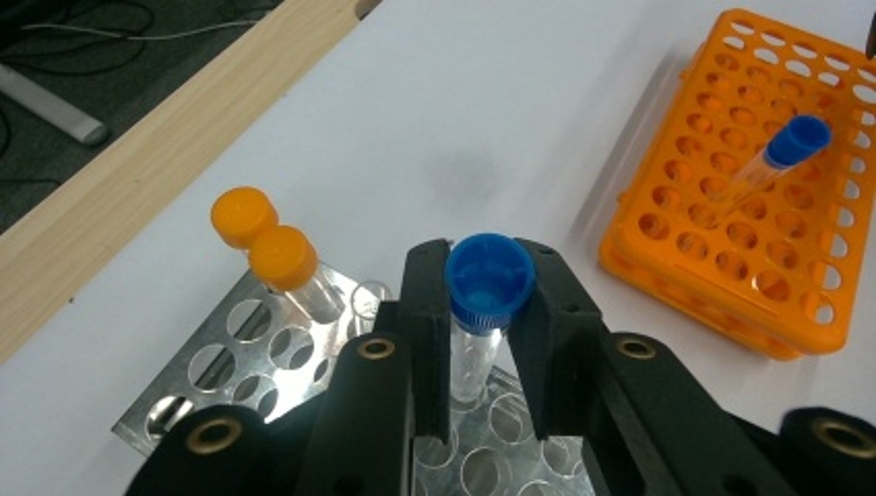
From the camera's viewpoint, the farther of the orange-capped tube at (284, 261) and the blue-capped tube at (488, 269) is the orange-capped tube.
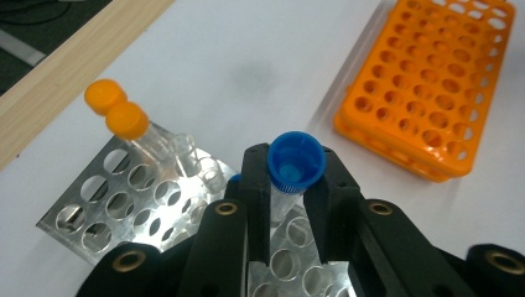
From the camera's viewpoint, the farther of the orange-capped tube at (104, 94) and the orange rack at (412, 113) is the orange rack.
